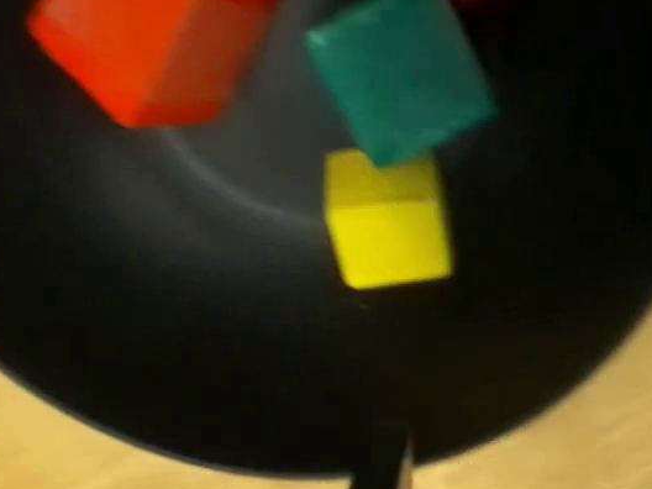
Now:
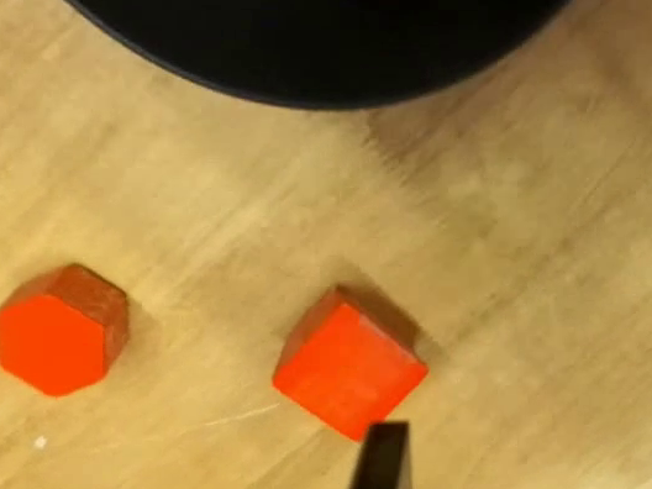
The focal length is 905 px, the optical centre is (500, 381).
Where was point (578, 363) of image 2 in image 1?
out of view
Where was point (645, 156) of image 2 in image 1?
[583, 475]
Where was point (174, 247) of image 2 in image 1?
[51, 476]
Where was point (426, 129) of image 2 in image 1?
hidden
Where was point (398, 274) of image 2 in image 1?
out of view
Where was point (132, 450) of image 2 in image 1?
out of view
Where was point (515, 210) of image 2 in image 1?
out of view
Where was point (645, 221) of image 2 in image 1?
out of view
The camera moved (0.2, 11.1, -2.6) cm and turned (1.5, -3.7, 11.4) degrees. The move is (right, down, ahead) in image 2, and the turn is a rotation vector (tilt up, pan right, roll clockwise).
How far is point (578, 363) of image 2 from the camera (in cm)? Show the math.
Match in image 1: out of view, so can't triangulate
Depth by eye: about 35.7 cm
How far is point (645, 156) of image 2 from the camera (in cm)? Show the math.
Match in image 1: (583, 475)
Lens distortion: small
With the camera's turn undone = (583, 475) rotated by (-1.5, 3.7, -11.4) degrees = (662, 475)
Parallax in y = 475 - 156 = 319 px
Pixels from centre = 475 - 381 = 94 px
Depth = (focal length * move down - pixels from centre * move ahead) / parallax = (905 * 11.1 - 94 * (-2.6)) / 319 = (10045.5 - (-244.4)) / 319 = 10289.9 / 319 = 32.3 cm
